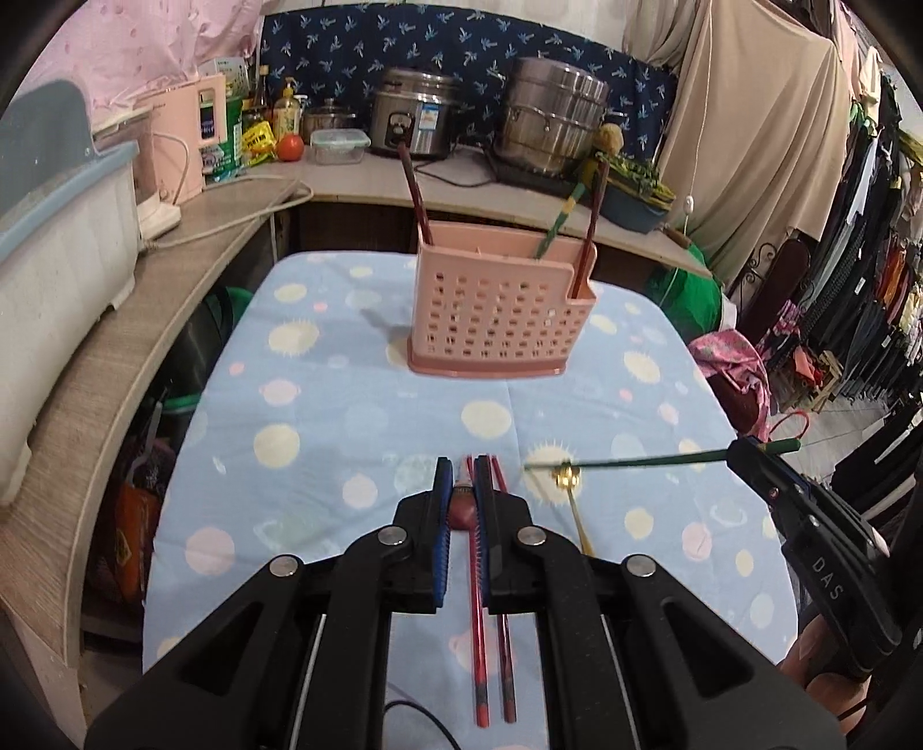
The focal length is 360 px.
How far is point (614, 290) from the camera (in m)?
0.601
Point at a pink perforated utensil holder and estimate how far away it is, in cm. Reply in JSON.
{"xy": [495, 311], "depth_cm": 33.0}
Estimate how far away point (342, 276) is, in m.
0.478
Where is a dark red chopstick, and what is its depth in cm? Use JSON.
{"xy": [505, 626], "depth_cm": 21.7}
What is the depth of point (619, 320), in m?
0.529
